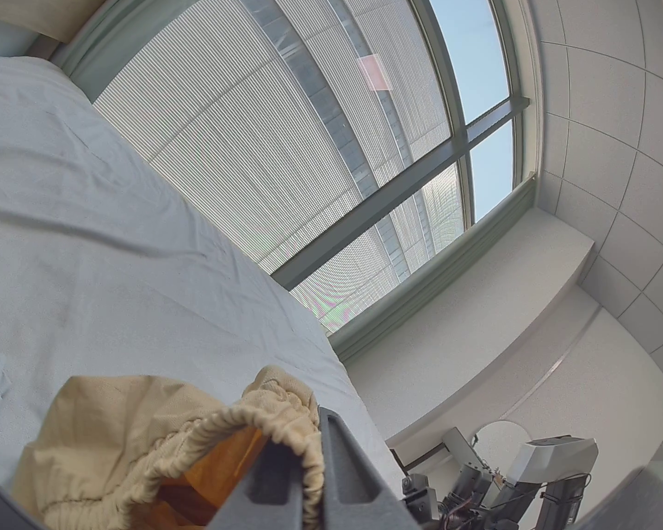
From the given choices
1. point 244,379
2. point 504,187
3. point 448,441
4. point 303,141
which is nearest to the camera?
point 244,379

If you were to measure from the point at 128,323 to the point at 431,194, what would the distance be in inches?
74.69

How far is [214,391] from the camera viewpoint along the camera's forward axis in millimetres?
338

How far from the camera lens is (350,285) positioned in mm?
1789

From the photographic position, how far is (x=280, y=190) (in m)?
1.255

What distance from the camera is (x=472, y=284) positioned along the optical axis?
2.102 meters

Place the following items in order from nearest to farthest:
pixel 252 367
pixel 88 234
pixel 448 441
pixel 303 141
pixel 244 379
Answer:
pixel 88 234
pixel 244 379
pixel 252 367
pixel 303 141
pixel 448 441

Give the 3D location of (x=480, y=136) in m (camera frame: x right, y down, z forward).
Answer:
(1.100, -0.955, 1.526)

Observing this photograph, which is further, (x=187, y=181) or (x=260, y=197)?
(x=260, y=197)

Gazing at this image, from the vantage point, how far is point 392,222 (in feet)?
5.474

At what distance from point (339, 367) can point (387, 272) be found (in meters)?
0.946

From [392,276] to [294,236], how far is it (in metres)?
0.922

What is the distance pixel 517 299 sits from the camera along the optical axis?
72.23 inches

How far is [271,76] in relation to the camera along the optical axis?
922 millimetres

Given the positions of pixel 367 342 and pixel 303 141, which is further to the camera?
pixel 367 342

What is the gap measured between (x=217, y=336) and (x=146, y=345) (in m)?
0.191

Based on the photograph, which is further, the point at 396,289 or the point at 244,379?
the point at 396,289

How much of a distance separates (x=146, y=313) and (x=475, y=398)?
2.838 m

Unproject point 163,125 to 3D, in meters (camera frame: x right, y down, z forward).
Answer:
(-0.692, -0.616, 0.799)

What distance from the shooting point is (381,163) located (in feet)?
4.822

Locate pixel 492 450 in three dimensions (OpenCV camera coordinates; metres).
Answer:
(1.637, 1.743, 1.692)

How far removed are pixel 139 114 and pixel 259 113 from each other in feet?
1.737

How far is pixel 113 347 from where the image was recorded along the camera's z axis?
0.224 m
